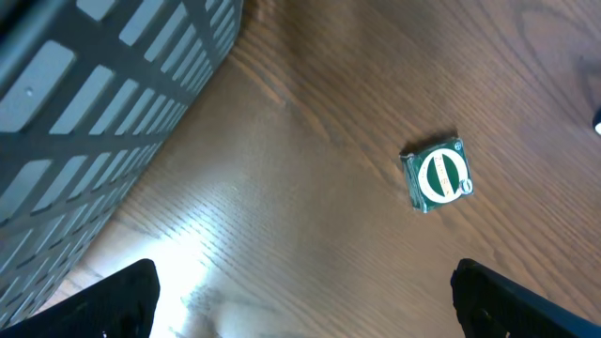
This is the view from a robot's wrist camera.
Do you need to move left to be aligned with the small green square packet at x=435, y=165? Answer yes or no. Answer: no
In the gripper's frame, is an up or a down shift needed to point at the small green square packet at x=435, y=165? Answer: down
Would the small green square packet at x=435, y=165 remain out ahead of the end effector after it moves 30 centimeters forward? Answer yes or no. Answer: no
